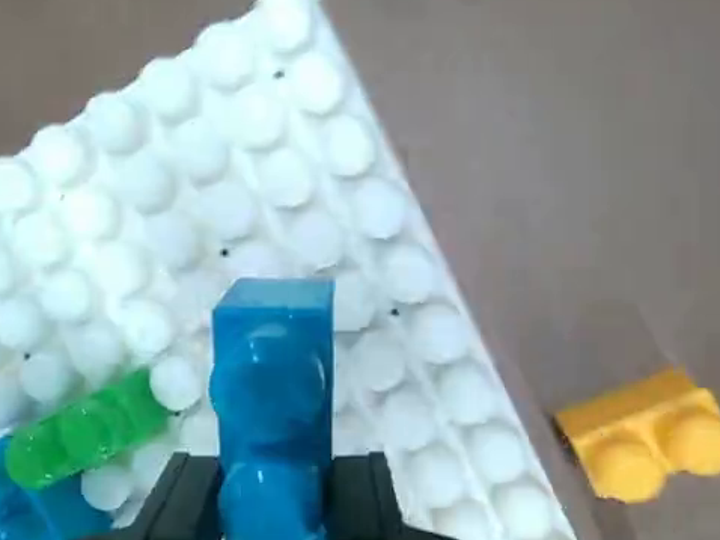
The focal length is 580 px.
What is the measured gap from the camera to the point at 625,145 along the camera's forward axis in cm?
29.1

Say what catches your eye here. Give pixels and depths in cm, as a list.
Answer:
- translucent blue brick (270, 427): 12.0 cm

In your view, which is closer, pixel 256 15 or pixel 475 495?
pixel 256 15

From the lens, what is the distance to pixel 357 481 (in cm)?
13.0

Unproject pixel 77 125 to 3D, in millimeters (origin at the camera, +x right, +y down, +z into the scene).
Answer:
(-139, -71, 279)

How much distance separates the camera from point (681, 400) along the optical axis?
0.266 m

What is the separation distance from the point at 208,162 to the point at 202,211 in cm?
2.3

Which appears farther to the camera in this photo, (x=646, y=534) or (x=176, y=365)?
(x=646, y=534)

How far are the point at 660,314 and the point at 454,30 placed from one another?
0.565ft

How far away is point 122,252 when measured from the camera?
276 mm

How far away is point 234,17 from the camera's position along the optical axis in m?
0.296

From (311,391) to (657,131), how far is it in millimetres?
245

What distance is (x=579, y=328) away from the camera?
30.0 centimetres

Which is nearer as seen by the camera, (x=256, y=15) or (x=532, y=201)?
(x=256, y=15)

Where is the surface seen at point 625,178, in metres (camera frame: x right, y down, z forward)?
(0.128, -0.044, 0.293)

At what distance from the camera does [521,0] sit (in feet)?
0.944

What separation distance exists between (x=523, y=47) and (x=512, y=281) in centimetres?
11.3

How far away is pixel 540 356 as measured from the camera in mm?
303
